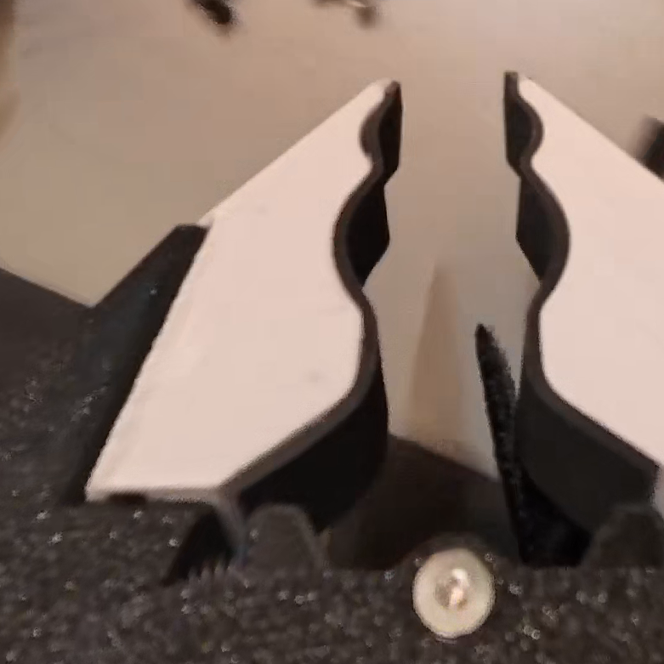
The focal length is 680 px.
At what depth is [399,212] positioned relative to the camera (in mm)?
205

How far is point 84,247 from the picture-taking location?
0.242 meters

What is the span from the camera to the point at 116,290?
0.300ft

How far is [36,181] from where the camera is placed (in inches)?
9.75

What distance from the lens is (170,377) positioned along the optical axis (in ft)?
0.265

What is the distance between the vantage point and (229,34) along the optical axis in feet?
0.733

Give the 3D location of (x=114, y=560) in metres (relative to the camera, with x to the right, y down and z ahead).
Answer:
(-0.017, 0.017, 0.068)

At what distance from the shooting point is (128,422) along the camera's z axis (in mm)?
78

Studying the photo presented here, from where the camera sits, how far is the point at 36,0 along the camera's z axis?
24.8 centimetres

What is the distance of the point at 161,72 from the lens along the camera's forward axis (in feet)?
0.762
